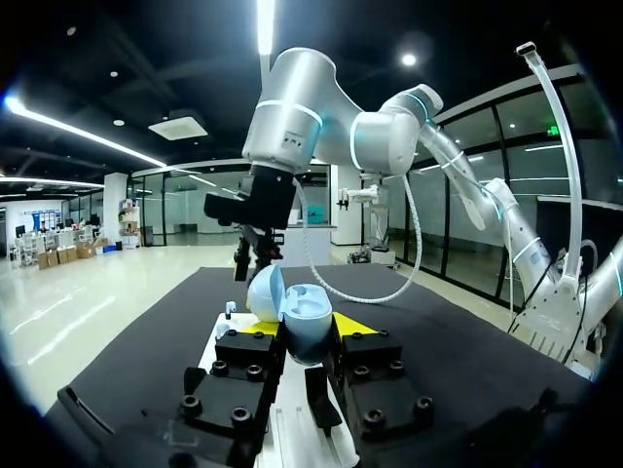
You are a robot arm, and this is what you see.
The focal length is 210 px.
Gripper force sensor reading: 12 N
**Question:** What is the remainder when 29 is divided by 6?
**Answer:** The remainder when 29 is divided by 6 is 5.

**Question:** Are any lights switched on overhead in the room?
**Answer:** Yes, several lights overhead are switched on.

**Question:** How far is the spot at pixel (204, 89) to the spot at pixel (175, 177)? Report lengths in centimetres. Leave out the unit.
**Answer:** 309.7

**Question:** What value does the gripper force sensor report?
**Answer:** 12 N

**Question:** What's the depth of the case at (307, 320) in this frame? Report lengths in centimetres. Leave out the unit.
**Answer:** 10.7

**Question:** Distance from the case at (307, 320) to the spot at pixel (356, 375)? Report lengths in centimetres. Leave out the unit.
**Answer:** 4.4

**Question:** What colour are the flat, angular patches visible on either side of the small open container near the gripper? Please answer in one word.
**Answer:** Yellow

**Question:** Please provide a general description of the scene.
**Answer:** A gripper in the foreground is at a small open case with a rounded lid, above a dark table. A large, pale robotic arm with a black end tool reaches over the table from the right. Behind it is a spacious indoor room with glass partitions, ceiling lights and a cluttered area of boxes and desks on the left.

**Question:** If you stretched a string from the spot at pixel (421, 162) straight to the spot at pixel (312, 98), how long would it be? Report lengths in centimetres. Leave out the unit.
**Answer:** 347.0

